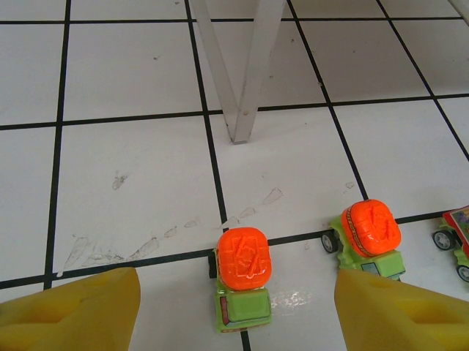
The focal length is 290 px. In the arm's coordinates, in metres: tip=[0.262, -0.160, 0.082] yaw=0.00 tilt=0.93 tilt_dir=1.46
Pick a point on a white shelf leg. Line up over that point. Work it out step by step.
White shelf leg: at (245, 80)
Going straight down, the gripper lands at: (220, 295)
Gap right in the picture ≈ 0.007 m
Gap up in the picture ≈ 0.101 m
Picture right, in the arm's axes = (cos(yaw), sin(yaw)) = (cos(0.00), sin(0.00)) = (1.000, 0.000)
Picture up, in the arm's axes = (-sin(yaw), cos(yaw)) = (0.000, 1.000)
Move = gap right × picture right + gap up × picture up = 0.007 × (1.000, 0.000) + 0.101 × (0.000, 1.000) = (0.007, 0.101) m
New position = tip + move = (0.262, -0.160) + (0.007, 0.101) = (0.269, -0.059) m
Distance to move = √(0.007² + 0.101²) = 0.101 m
Lined up before moving (within 0.02 m)? 0.101 ≥ 0.02, so no
